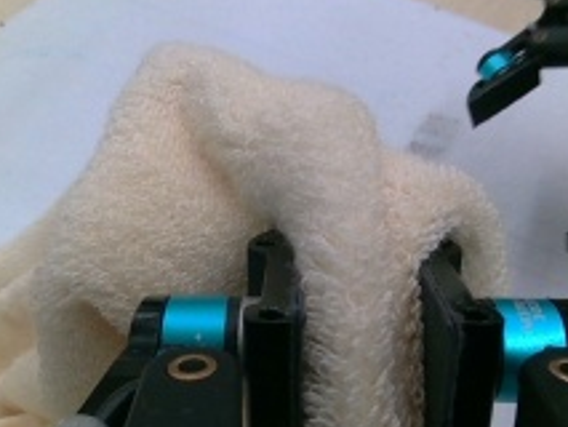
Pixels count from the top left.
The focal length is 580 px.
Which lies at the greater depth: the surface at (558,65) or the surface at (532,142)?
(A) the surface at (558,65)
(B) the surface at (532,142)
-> (B)
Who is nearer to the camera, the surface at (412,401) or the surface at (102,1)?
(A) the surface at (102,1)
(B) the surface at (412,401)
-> (B)
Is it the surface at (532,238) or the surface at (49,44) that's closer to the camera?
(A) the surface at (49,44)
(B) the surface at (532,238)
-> (B)
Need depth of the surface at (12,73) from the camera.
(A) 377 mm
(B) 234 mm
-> (A)
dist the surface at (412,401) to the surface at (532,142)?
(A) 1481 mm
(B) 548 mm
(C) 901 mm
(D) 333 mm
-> (D)
